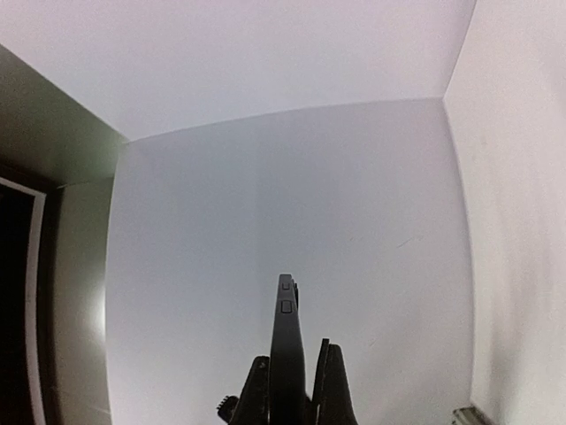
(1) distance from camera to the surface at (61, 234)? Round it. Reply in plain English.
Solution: The distance between the lens and the surface at (61, 234) is 52 in.
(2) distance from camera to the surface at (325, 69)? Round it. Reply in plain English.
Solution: The distance between the lens and the surface at (325, 69) is 24 in.
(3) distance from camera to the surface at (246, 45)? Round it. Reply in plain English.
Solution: The distance between the lens and the surface at (246, 45) is 21 in.
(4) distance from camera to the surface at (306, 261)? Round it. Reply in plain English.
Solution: The distance between the lens and the surface at (306, 261) is 26 in.
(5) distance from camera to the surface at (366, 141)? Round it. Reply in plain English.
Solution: The distance between the lens and the surface at (366, 141) is 28 in.
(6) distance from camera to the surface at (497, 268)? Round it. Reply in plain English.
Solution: The distance between the lens and the surface at (497, 268) is 17 in.
